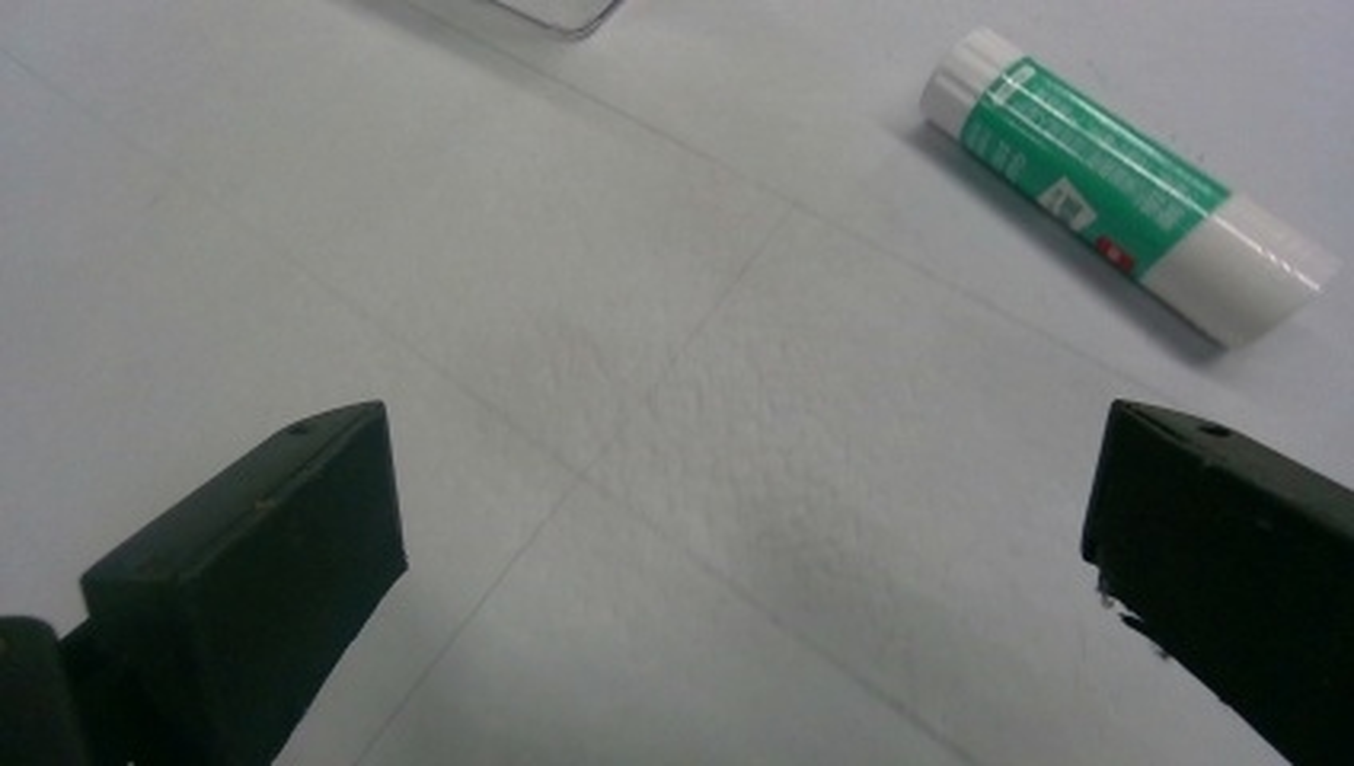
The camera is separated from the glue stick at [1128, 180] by 15.7 cm.
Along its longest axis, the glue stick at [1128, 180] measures 9.7 cm.
